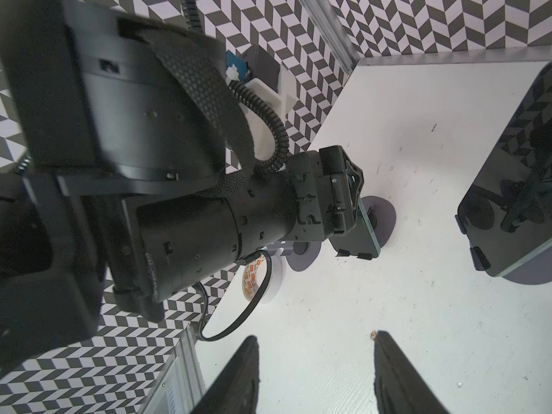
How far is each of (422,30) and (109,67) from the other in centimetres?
46.3

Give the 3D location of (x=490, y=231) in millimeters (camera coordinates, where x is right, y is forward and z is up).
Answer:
(180, 169, -18)

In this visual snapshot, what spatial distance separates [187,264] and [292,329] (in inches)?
11.98

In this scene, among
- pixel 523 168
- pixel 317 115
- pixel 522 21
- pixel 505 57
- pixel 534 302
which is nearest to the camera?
pixel 523 168

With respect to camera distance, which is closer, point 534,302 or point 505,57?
point 534,302

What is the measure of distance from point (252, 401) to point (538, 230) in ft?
0.62

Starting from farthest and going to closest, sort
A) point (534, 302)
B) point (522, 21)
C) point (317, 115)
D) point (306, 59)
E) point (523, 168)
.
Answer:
point (317, 115)
point (306, 59)
point (522, 21)
point (534, 302)
point (523, 168)

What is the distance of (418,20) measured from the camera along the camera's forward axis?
353 millimetres

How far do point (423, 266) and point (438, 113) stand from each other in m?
0.21

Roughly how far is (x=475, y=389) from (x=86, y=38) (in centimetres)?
34.7

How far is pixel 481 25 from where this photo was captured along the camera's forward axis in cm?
29.1

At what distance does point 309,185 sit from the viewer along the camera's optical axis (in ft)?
0.56

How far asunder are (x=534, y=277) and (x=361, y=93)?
39.1 cm

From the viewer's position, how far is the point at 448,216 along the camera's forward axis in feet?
0.84

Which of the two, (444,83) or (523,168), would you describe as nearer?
(523,168)

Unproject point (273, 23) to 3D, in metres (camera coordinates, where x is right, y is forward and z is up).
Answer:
(0.000, 0.462, 0.327)

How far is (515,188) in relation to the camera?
0.451 ft

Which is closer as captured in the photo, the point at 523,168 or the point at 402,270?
the point at 523,168

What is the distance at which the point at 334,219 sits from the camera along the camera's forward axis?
0.18 metres

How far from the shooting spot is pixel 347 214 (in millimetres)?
180

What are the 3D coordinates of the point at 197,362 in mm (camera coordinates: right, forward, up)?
(-172, 531, -329)

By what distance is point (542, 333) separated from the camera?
6.56 inches

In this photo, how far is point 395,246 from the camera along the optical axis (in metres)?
0.29
